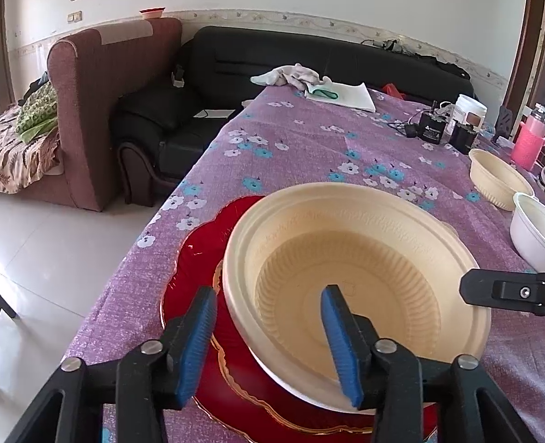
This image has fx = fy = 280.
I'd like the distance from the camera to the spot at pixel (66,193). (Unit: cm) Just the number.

123.9

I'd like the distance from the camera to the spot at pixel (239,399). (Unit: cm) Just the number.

12.0

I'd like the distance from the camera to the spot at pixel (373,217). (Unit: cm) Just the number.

18.0

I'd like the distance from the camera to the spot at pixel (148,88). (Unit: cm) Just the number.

128.5

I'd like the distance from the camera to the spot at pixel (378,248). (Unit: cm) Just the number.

17.9

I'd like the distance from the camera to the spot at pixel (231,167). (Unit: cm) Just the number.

32.6

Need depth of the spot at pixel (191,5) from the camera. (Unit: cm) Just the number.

142.4

